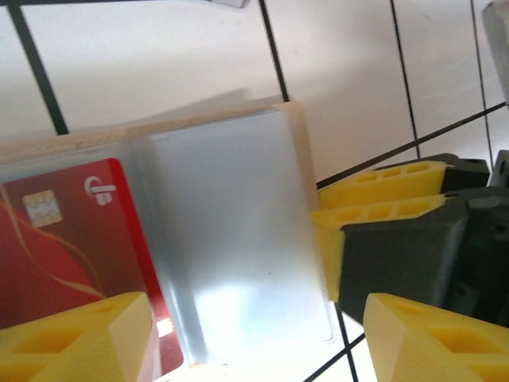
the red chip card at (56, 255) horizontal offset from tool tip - 2.6 inches to the left
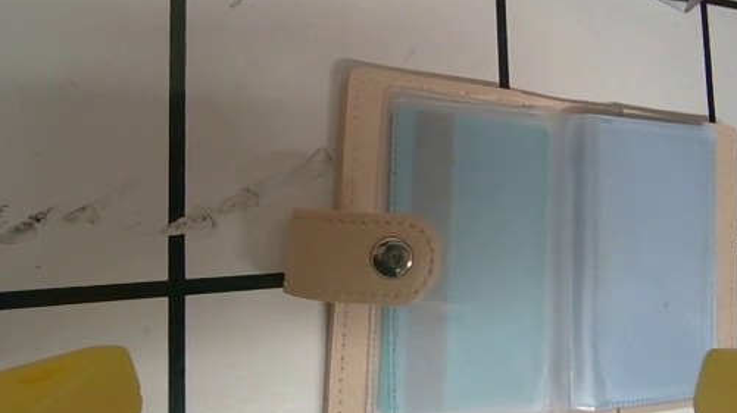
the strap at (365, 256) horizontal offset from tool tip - 0.5 inches to the left
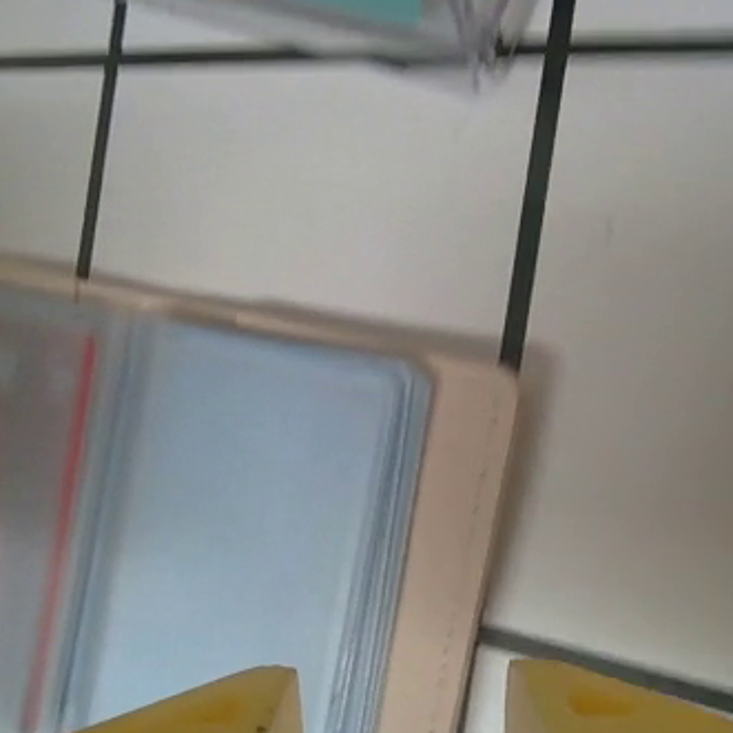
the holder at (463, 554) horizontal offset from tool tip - 0.4 inches to the right
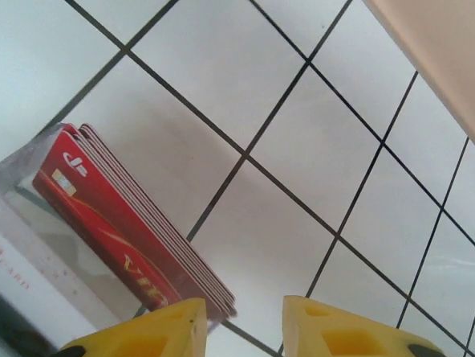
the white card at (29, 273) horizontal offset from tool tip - 3.1 inches to the left
